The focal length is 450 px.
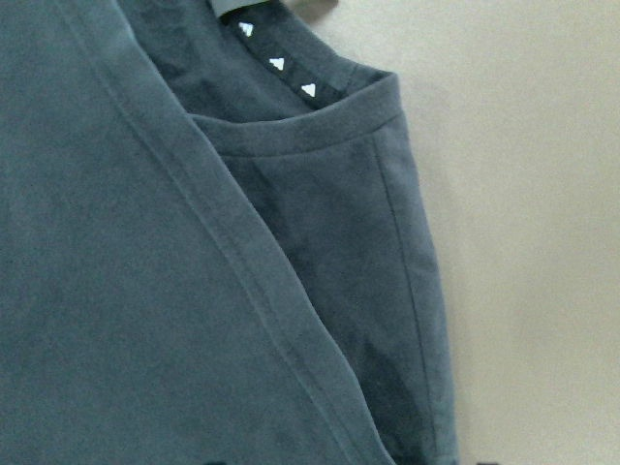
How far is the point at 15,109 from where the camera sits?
198 millimetres

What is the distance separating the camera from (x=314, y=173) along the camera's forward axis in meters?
0.186

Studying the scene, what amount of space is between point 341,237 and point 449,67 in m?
0.086

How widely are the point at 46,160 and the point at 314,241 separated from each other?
12.2 cm

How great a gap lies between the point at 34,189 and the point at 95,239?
3.6 centimetres

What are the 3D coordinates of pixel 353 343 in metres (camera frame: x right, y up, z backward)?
(0.017, -0.045, -0.180)

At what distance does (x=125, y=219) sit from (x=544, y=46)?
0.627 ft

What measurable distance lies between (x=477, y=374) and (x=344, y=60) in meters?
0.140

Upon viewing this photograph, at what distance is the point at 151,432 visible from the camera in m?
0.182

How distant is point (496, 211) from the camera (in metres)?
0.183

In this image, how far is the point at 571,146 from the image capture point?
0.183m

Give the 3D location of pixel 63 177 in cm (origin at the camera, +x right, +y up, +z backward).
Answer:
(-10.8, 2.3, -19.4)

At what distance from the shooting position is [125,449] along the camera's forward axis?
0.182 metres

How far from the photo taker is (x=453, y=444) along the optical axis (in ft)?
0.561

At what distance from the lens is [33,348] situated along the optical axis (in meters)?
0.191

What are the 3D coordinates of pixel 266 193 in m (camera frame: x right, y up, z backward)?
(-0.019, 0.016, -0.189)

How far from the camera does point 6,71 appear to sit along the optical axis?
7.86 inches

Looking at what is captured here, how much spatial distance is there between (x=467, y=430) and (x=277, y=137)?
14.1 centimetres
